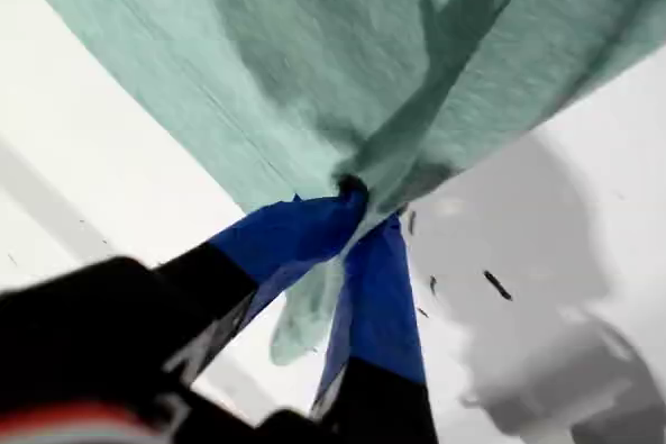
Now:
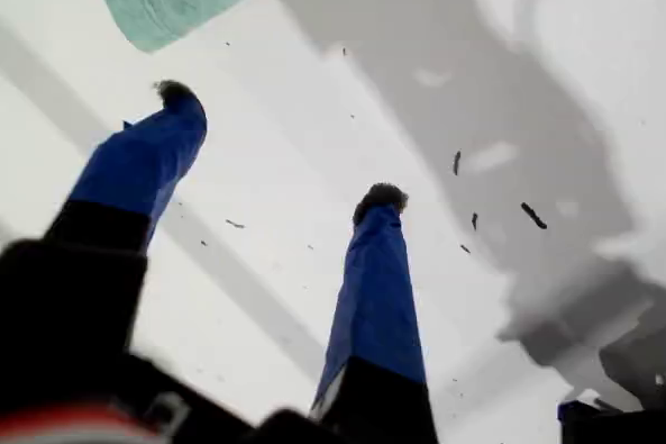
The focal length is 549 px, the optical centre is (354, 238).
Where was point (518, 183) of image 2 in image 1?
[480, 248]
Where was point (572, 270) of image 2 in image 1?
[540, 343]
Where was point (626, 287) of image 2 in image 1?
[600, 365]
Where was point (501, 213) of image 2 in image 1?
[461, 278]
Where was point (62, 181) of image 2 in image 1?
out of view
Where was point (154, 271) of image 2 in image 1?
hidden
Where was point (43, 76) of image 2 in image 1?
out of view
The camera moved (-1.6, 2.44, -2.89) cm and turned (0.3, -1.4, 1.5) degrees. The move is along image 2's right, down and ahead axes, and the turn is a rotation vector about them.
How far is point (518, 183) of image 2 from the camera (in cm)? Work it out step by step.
Same point in image 1: (480, 248)
Lens distortion: small
Corrected for the turn = (480, 248) rotated by (-0.3, 1.4, -1.5) degrees = (494, 247)
Disparity in y = 247 − 183 = 64 px
Pixels from centre = 247 − 238 = 9 px
Depth = (focal length × move down − pixels from centre × move ahead) / disparity = (549 × 2.44 − 9 × (-2.89)) / 64 = (1339.56 − (-26.01)) / 64 = 1365.57 / 64 = 21.3 cm
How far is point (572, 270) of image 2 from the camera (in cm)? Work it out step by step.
Same point in image 1: (540, 343)
Lens distortion: small
Corrected for the turn = (540, 343) rotated by (-0.3, 1.4, -1.5) degrees = (558, 342)
Disparity in y = 342 − 270 = 72 px
Pixels from centre = 342 − 238 = 104 px
Depth = (focal length × move down − pixels from centre × move ahead) / disparity = (549 × 2.44 − 104 × (-2.89)) / 72 = (1339.56 − (-300.56)) / 72 = 1640.12 / 72 = 22.8 cm
